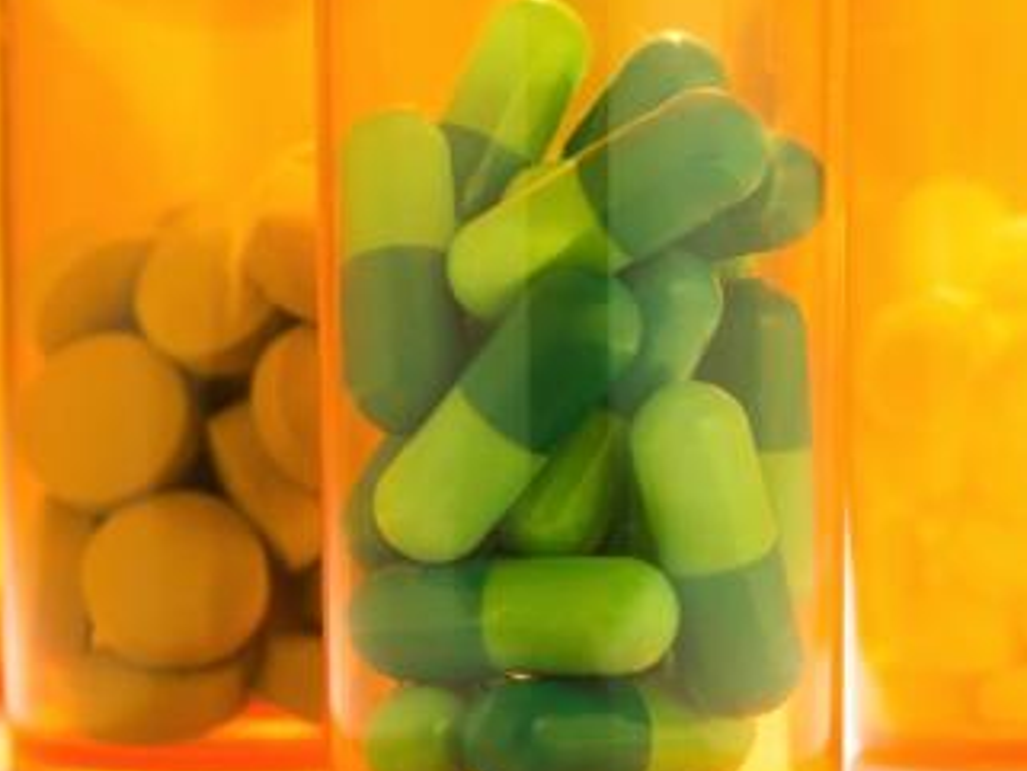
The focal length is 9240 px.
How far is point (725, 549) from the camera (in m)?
0.556
